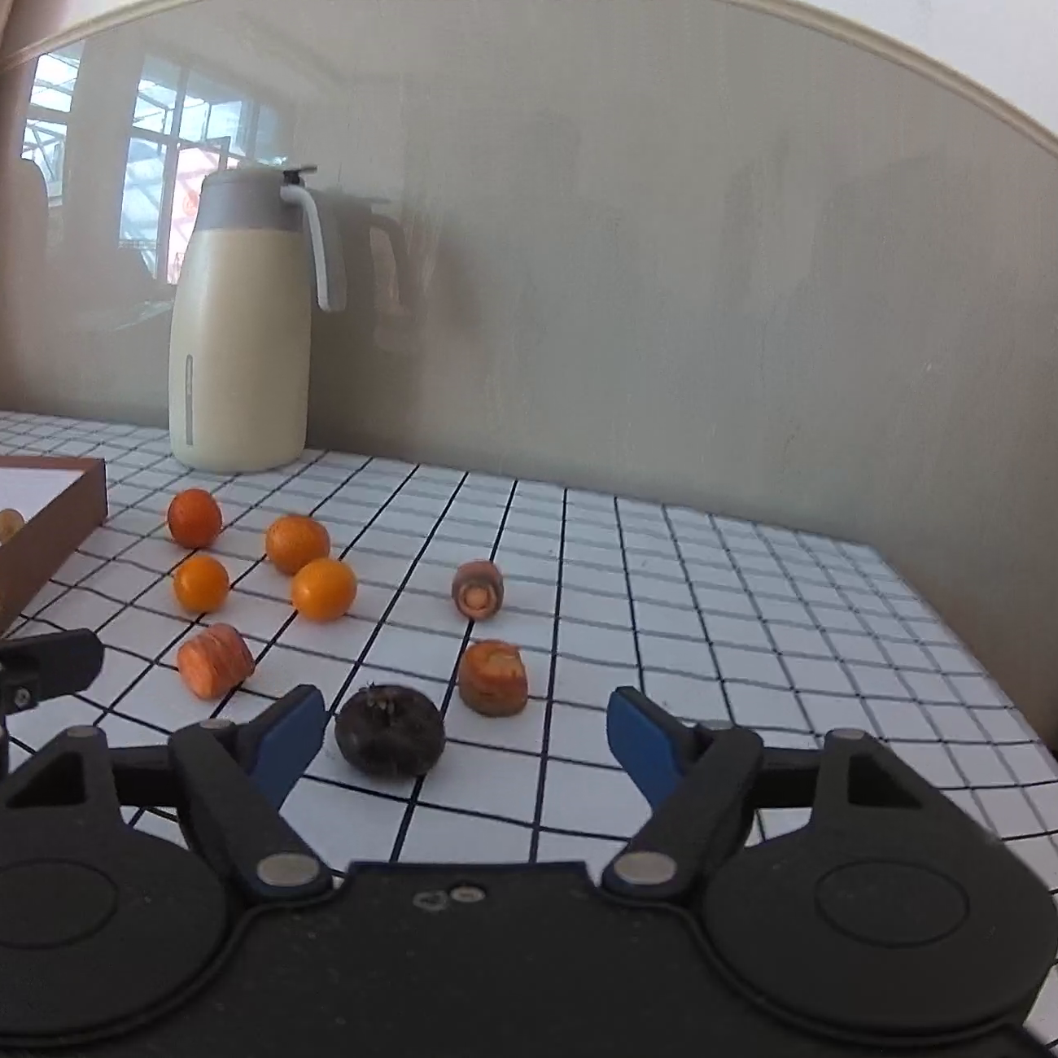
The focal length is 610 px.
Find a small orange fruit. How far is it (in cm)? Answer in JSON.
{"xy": [322, 592], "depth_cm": 31.2}
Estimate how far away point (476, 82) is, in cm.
46.5
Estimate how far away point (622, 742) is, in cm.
11.7
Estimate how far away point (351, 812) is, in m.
0.21
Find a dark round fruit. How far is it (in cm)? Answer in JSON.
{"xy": [386, 729], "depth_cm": 22.0}
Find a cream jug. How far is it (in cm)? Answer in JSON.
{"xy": [241, 313], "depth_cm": 45.9}
